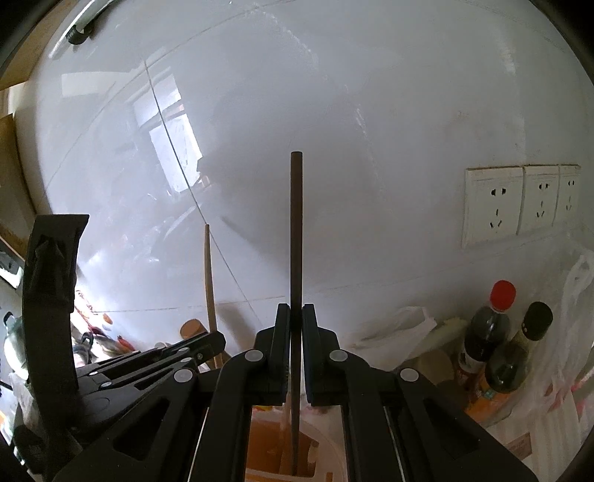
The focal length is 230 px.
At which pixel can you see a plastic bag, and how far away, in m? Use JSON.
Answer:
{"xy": [397, 330], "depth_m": 0.259}

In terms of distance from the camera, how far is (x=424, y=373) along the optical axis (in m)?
0.237

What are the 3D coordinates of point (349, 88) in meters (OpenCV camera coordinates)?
(0.040, -0.129, 0.146)

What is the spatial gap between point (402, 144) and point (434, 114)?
0.043m

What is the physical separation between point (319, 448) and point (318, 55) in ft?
1.026

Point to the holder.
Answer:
[327, 455]

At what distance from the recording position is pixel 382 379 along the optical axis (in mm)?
68

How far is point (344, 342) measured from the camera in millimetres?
299

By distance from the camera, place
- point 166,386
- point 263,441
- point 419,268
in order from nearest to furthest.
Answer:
point 166,386
point 263,441
point 419,268

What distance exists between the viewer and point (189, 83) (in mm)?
148

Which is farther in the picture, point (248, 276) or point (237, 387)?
point (248, 276)

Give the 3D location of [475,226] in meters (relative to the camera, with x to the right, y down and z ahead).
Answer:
(0.189, -0.027, 0.193)

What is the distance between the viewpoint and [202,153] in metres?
0.185

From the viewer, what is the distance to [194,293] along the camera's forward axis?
28.4 centimetres

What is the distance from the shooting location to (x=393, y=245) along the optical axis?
0.716 ft

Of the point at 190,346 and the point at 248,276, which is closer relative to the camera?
the point at 190,346

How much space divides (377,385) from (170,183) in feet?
0.781

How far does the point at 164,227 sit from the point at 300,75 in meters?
0.209

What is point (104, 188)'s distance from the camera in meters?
0.208

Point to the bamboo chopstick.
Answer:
(209,282)

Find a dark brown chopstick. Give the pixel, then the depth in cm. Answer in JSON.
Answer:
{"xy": [297, 230], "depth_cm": 10.5}
